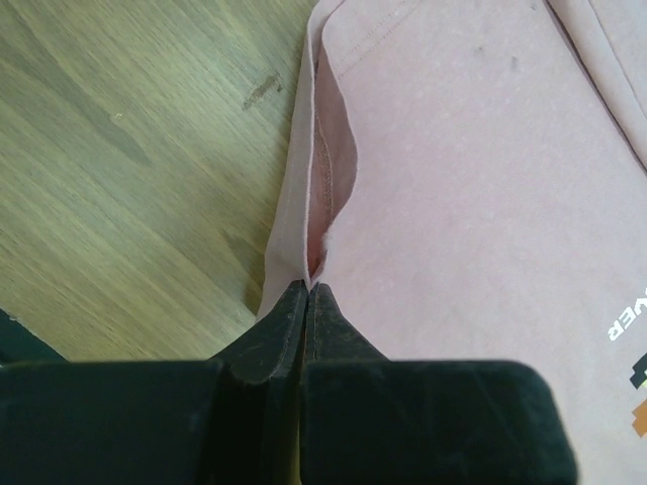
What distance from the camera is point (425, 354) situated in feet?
0.837

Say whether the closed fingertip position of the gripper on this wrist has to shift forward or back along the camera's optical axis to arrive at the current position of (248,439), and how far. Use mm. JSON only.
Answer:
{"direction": "back", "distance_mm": 97}

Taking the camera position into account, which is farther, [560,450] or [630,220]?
[630,220]

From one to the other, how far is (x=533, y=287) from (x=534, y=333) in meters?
0.035

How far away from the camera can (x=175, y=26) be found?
0.183 metres

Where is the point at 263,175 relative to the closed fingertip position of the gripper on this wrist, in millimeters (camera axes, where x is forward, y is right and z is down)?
(58, -27, -54)

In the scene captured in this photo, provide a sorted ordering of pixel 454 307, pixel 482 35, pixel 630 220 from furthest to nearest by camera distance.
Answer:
1. pixel 630 220
2. pixel 454 307
3. pixel 482 35

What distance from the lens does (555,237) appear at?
262mm

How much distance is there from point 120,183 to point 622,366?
368 millimetres

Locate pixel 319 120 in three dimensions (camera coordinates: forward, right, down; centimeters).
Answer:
(20.7, -0.3, -6.7)

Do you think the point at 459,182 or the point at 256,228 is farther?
the point at 459,182

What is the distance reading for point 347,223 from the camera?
8.80 inches

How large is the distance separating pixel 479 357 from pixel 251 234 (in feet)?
0.571

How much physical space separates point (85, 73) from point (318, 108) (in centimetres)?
11.0

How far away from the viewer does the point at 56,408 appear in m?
0.032

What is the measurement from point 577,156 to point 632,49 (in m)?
0.072

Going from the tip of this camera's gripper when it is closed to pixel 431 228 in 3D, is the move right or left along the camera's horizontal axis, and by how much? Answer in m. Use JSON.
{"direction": "right", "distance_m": 0.069}

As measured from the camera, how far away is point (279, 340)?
9.1 centimetres

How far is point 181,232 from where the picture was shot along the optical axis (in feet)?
0.664

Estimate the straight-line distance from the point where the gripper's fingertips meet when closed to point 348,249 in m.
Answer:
0.081

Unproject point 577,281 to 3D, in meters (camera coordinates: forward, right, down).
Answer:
(0.274, 0.176, 0.023)

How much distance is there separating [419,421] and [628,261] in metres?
0.328

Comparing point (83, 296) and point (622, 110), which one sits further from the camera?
point (622, 110)

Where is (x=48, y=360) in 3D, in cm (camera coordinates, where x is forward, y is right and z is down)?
(19.7, -14.0, 5.7)

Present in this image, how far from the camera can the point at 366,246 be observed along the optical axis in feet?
0.754

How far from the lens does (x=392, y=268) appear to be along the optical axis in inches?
9.31

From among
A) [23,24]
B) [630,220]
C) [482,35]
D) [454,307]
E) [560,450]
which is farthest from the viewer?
[630,220]
